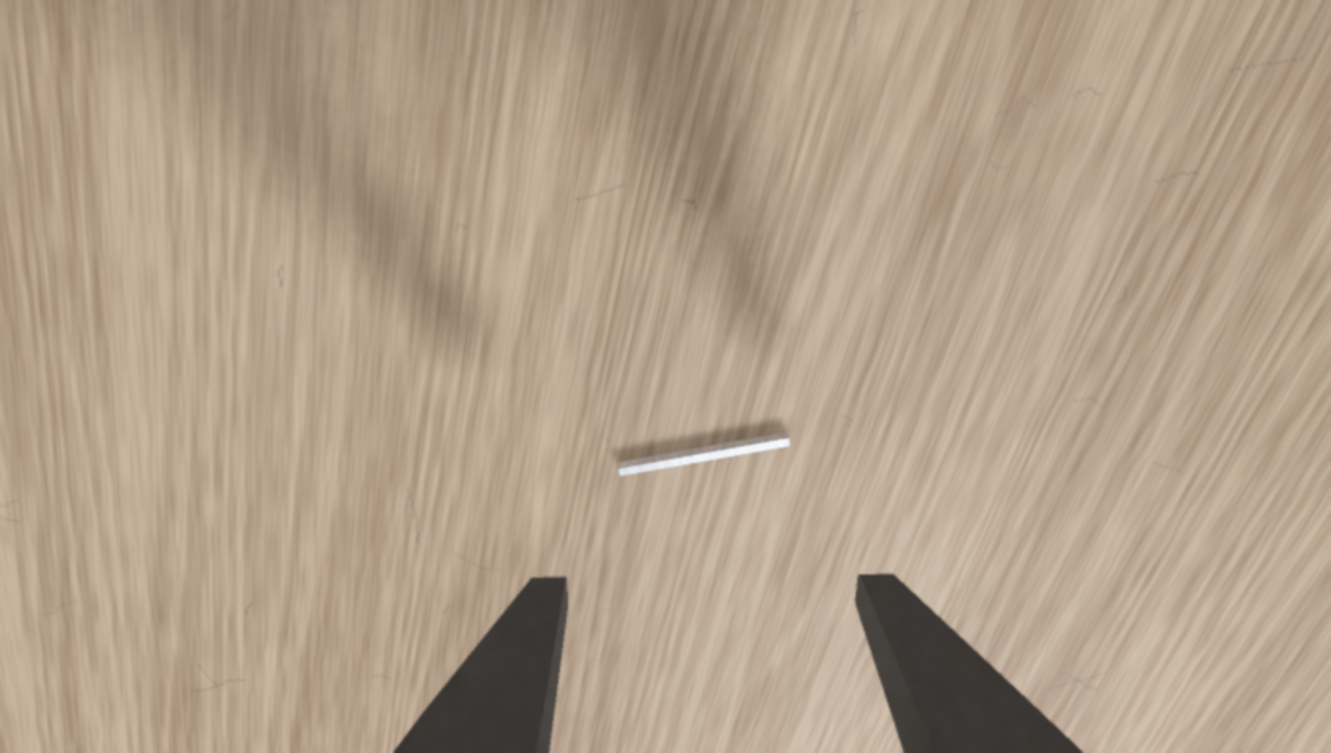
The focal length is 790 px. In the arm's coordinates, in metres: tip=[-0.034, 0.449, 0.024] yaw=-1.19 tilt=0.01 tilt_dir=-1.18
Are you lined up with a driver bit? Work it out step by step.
Driver bit: pixel (703, 454)
Spot straight below the gripper: (699, 489)
Gap right in the picture ≈ 0.001 m
Gap up in the picture ≈ 0.009 m
Picture right, in the arm's axes = (cos(yaw), sin(yaw)) = (cos(-1.19), sin(-1.19)) = (0.372, -0.928)
Picture up, in the arm's axes = (-sin(yaw), cos(yaw)) = (0.928, 0.372)
Move = gap right × picture right + gap up × picture up = 0.001 × (0.372, -0.928) + 0.009 × (0.928, 0.372) = (0.009, 0.002) m
New position = tip + move = (-0.034, 0.449) + (0.009, 0.002) = (-0.025, 0.451) m
Length of the move = √(0.009² + 0.002²) = 0.009 m
Lined up (within 0.02 m)? 0.009 < 0.02, so yes
